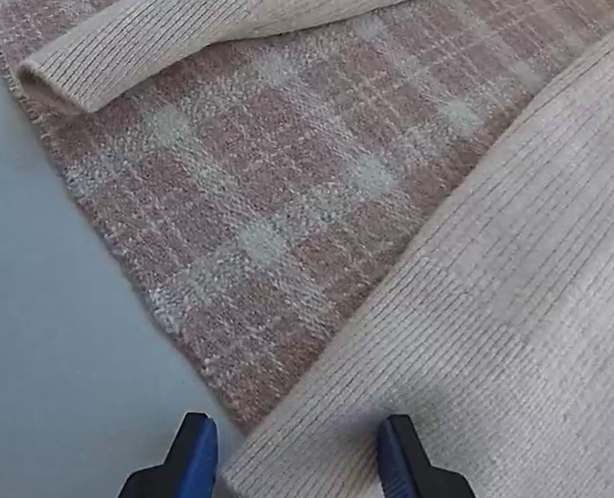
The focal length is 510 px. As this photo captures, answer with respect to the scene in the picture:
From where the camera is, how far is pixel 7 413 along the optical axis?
10.6cm

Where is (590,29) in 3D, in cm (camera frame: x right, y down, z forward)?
(11.1, -8.9, 16.7)

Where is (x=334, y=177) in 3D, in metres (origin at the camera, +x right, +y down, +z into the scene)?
(0.007, -0.019, 0.133)

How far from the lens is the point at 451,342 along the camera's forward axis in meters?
0.119

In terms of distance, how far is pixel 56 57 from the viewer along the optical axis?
124 mm

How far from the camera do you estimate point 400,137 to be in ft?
0.457

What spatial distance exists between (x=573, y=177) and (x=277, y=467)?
0.376ft

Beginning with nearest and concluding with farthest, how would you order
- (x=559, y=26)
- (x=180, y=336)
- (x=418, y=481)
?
(x=418, y=481)
(x=180, y=336)
(x=559, y=26)

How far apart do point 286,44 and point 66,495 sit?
0.137 metres

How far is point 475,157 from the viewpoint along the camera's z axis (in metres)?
0.141

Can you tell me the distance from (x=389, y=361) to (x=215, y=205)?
0.057 m

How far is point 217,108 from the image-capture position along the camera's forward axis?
13.6cm

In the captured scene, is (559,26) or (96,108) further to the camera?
(559,26)

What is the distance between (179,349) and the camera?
11.6 cm

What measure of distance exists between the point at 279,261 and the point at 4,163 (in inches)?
3.26

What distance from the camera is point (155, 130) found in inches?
5.21

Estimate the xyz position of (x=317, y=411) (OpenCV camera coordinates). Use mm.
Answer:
(2, 37, 112)

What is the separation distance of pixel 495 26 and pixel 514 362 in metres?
0.115

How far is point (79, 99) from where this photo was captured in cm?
12.6

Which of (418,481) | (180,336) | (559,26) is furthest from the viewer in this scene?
(559,26)

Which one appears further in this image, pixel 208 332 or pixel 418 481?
pixel 208 332

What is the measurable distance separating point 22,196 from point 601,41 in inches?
7.79
